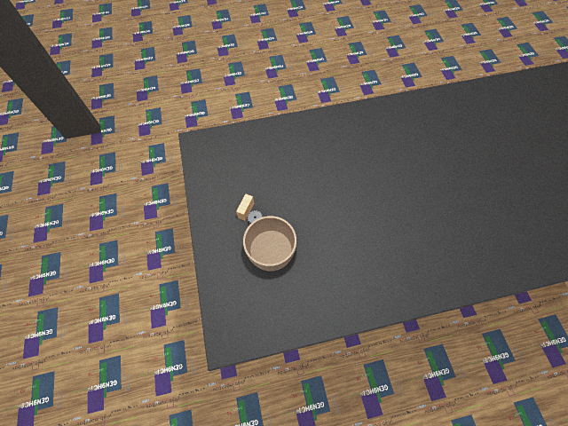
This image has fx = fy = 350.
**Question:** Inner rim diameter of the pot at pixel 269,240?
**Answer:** 12 centimeters

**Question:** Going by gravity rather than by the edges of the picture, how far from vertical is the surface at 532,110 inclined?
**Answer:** 90 deg

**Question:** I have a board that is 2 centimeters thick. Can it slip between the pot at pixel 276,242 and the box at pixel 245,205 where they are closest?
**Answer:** yes

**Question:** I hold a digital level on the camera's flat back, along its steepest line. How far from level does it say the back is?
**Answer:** 26 deg

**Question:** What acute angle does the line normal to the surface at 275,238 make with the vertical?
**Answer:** 0 deg

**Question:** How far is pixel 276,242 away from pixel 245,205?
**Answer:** 13 centimeters

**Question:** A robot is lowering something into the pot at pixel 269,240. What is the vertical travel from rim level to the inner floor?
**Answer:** 7 centimeters

